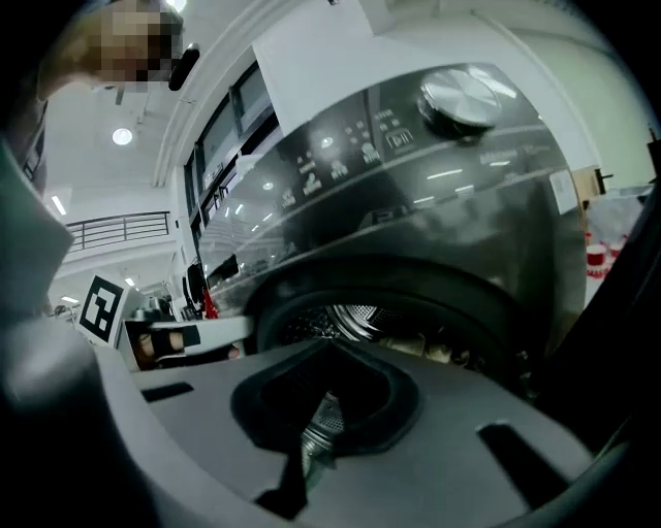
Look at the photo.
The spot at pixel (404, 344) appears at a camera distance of 38.9 cm.
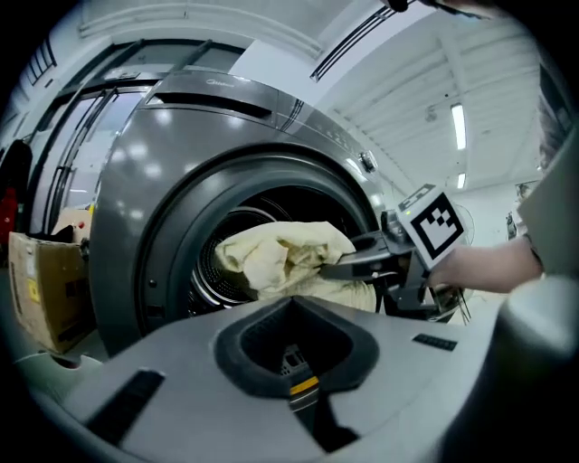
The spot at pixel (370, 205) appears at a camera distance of 29.1 cm.
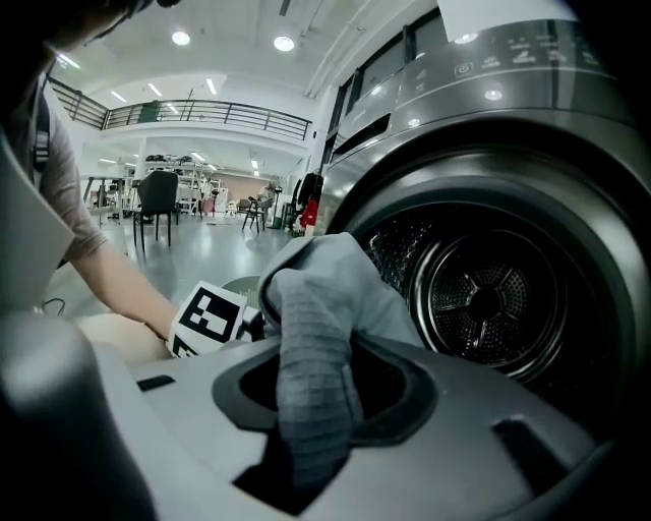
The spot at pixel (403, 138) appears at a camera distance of 11.9 cm.
